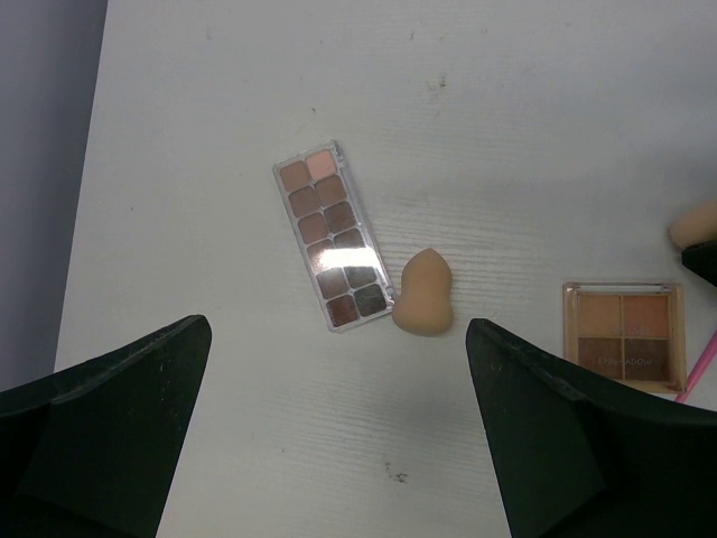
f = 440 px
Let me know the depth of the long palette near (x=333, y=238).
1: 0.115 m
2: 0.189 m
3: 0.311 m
3
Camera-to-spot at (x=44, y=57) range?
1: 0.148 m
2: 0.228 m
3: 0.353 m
3
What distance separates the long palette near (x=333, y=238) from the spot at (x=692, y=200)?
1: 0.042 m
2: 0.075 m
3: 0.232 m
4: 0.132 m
3
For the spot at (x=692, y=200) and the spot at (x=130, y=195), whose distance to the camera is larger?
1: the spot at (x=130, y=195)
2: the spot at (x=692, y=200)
1
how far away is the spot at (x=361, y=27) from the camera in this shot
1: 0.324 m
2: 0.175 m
1
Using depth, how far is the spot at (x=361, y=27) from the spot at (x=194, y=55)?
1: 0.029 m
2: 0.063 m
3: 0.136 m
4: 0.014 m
3
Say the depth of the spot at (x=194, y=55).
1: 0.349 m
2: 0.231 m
1
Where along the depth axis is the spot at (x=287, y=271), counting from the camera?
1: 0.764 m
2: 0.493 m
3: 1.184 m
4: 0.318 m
4
